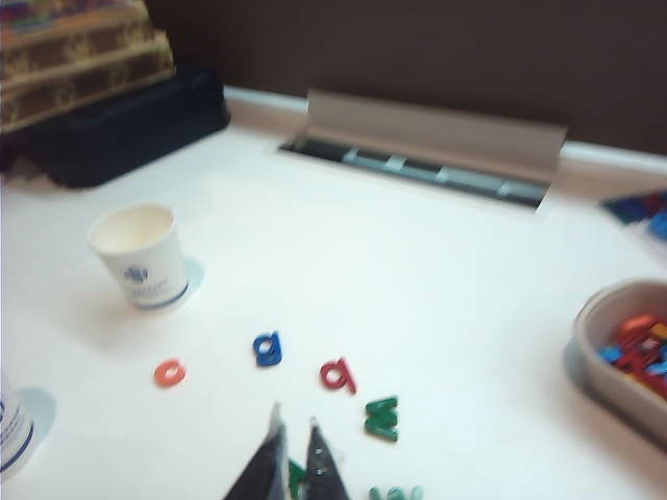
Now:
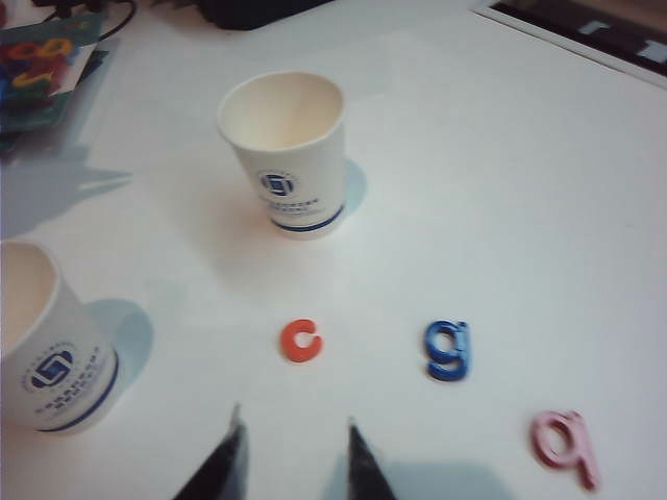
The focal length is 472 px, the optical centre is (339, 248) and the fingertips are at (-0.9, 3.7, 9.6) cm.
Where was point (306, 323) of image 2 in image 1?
[172, 361]
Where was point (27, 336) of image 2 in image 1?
out of view
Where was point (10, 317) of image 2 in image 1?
out of view
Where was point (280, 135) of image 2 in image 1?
[133, 242]
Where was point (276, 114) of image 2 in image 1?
[128, 233]
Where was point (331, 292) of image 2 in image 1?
[187, 339]
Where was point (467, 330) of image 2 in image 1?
[278, 334]
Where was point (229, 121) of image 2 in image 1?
[96, 239]
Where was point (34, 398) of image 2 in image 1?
out of view
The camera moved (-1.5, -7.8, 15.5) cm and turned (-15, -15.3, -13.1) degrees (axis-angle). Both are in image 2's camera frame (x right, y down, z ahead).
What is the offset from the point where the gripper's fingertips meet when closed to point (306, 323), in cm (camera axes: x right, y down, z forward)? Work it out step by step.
In image 1: (172, 361)
Lens distortion: small
With the camera's turn undone = (172, 361) rotated by (15, 15.3, 13.1) degrees = (300, 209)
Disparity in y = 209 - 323 = -114 px
Pixels from centre = 209 - 248 = -39 px
Depth = (focal length · move down - pixels from centre · move ahead) / disparity = (472 · (-7.8) - (-39) · 15.5) / (-114) = (-3681.6 - (-604.5)) / (-114) = -3077.1 / (-114) = 27.0 cm
Right of the camera = (x - centre x) · depth / focal length = (306 - 339) · 27.0 / 472 = -1.9 cm
Down from the camera = (y - centre y) · depth / focal length = (323 - 248) · 27.0 / 472 = 4.3 cm
Offset = (right, down, depth) - fingertips = (-1.9, 4.3, 27.0) - (-0.9, 3.7, 9.6) = (-1.0, 0.6, 17.4) cm
Between the fingers? no
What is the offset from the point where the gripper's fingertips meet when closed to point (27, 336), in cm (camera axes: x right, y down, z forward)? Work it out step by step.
In image 1: out of view, so can't triangulate
Estimated depth ≈ 18.6 cm
Right of the camera = (x - centre x) · depth / focal length = (27 - 339) · 18.6 / 472 = -12.3 cm
Down from the camera = (y - centre y) · depth / focal length = (336 - 248) · 18.6 / 472 = 3.5 cm
Offset = (right, down, depth) - fingertips = (-12.3, 3.5, 18.6) - (-0.9, 3.7, 9.6) = (-11.4, -0.2, 9.0) cm
Between the fingers? no
